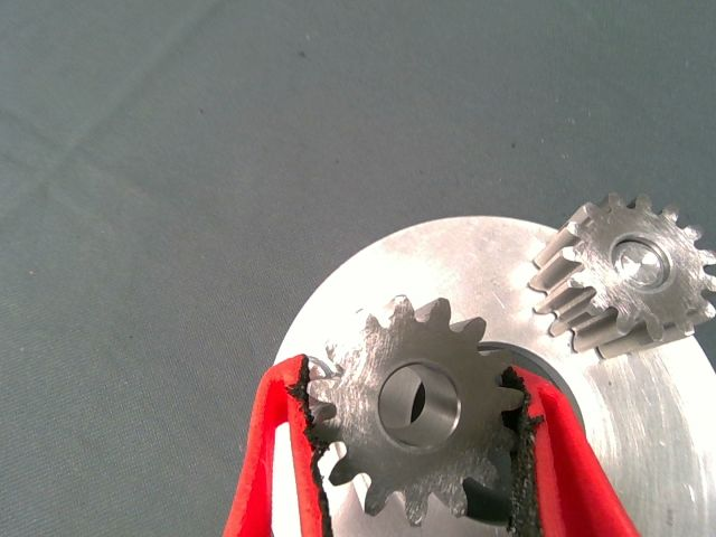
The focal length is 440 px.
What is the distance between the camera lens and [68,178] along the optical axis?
0.15m

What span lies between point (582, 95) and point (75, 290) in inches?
7.52

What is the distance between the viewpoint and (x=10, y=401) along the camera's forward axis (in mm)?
126

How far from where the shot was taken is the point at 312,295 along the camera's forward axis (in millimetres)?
137

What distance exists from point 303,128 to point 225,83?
3.6cm

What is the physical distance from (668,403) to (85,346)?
17.2cm

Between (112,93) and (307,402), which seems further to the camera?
(112,93)

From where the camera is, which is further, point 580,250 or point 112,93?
point 112,93

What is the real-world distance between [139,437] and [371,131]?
12.4cm

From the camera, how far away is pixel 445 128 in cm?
15.8

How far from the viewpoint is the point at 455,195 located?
0.490ft

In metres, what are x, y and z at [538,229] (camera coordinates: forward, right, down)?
(0.138, 0.055, -0.014)

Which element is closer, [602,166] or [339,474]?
[339,474]

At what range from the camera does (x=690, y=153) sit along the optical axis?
157 mm

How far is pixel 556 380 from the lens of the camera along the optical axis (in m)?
0.13

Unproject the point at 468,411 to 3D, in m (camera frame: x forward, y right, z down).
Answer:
(0.080, 0.019, 0.025)

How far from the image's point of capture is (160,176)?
0.15m
